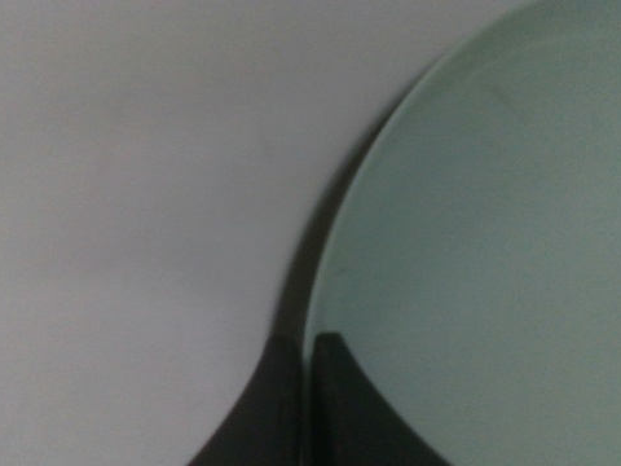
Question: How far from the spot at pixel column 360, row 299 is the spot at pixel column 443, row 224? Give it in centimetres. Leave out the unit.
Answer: 2.9

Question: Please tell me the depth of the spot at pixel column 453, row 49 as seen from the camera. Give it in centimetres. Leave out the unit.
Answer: 15.9

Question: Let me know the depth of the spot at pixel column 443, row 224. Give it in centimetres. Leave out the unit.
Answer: 15.3

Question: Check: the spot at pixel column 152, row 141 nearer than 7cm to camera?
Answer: nope

